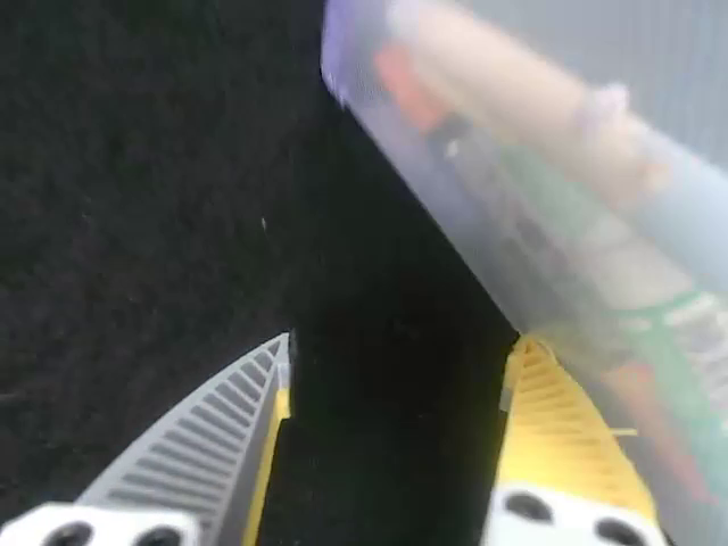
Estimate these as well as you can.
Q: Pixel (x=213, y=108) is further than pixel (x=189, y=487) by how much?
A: 60 mm.
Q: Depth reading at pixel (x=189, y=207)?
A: 142 mm.
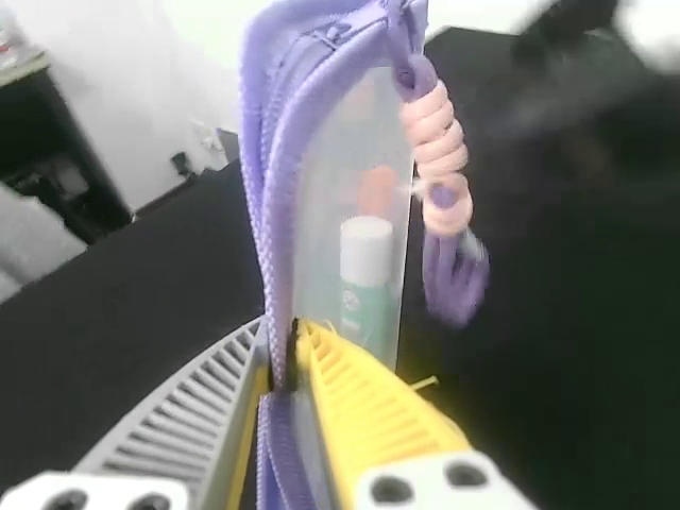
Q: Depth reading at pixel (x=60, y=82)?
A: 1400 mm.
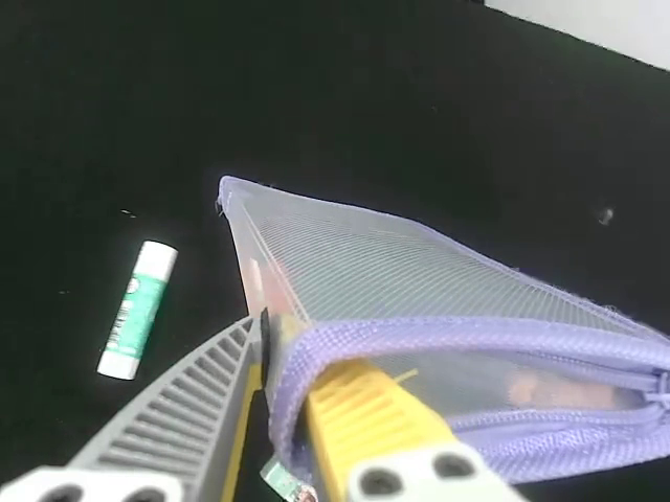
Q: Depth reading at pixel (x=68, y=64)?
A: 311 mm.
